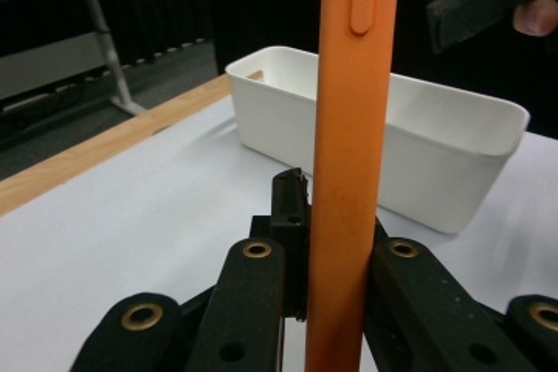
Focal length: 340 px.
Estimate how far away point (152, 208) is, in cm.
33.4
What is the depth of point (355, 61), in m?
0.064
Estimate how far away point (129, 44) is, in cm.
213.3
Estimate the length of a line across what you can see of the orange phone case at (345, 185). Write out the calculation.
Actual size: about 1.3 cm
Endpoints: (313, 184), (376, 187)
Size in the image = sqrt((376 - 313)^2 + (187 - 184)^2) = 63 px
